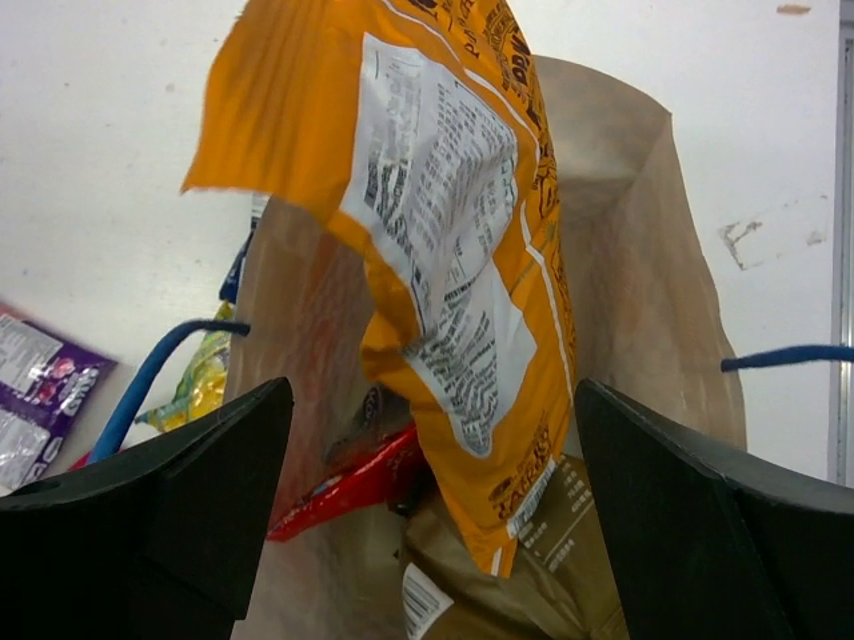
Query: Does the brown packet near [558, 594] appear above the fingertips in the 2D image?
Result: No.
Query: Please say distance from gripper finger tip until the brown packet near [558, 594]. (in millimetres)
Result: 158mm.
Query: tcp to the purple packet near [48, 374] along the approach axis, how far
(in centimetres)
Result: 17.1cm.
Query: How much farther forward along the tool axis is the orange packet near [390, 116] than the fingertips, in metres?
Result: 0.019m.
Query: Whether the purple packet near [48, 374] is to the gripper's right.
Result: No.
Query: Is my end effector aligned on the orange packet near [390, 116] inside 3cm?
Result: No.
